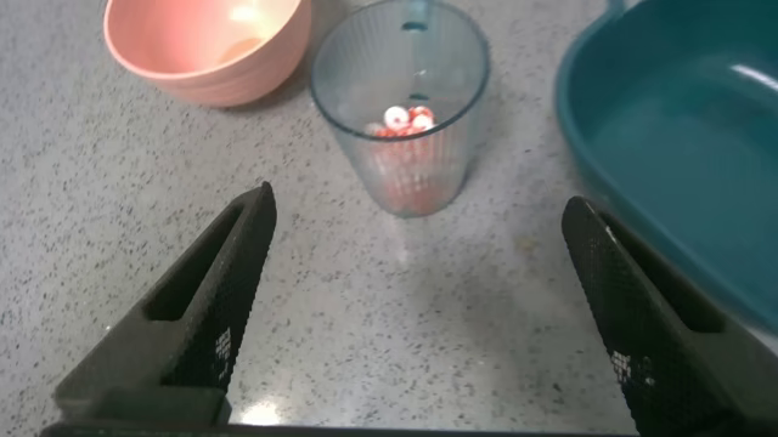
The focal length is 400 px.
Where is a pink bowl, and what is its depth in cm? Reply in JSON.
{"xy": [216, 49], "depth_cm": 33.6}
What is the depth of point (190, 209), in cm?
29.5
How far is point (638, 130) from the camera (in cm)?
26.7
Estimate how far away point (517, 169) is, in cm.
27.3
